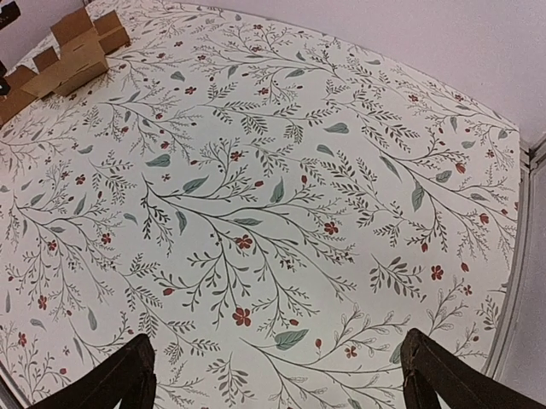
proximity winner pixel (135, 182) vs pixel (351, 97): Pixel (135, 182).
pixel (74, 337) distance from viewpoint: 9.7in.
measured depth of pixel (328, 178): 12.7in.
pixel (432, 72) camera distance: 15.5in.
more distant of pixel (162, 148) / pixel (368, 273): Pixel (162, 148).
